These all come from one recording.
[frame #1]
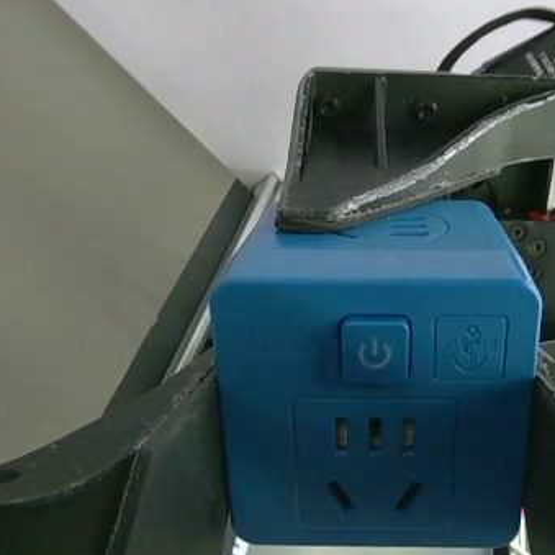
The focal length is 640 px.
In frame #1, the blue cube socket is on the right.
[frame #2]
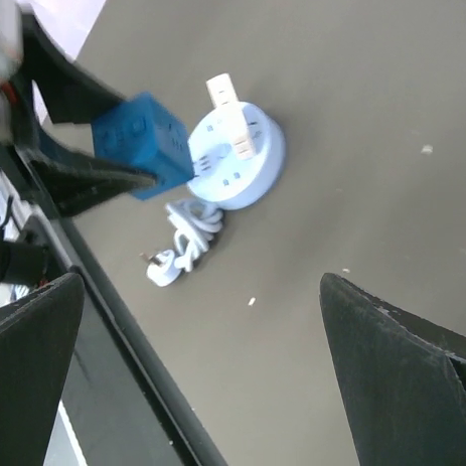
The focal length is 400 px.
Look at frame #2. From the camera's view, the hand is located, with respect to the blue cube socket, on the right.
